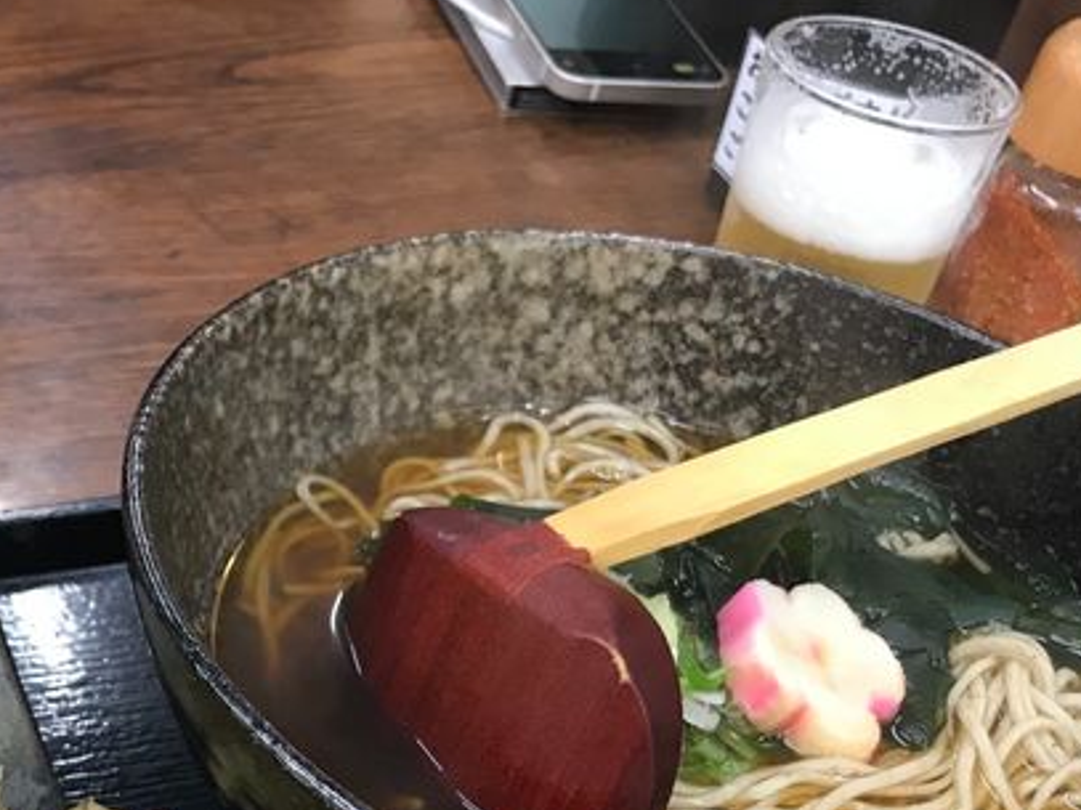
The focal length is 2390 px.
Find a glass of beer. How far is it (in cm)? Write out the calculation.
Pixel: (864, 150)
Opposite edges: (752, 253), (976, 54)
Apparent size = √((976 - 752)² + (253 - 54)²) = 300 px
True size ≈ 7.0 cm
Distance from the camera = focal length · true size / apparent size = 2390 · 7.0 / 300 = 55.8 cm
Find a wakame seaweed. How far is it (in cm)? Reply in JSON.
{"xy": [864, 588], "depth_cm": 47.9}
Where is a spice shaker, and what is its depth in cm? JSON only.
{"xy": [1077, 176], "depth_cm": 56.4}
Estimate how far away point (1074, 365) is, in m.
0.44
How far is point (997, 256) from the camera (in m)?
0.59
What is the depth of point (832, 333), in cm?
48.2
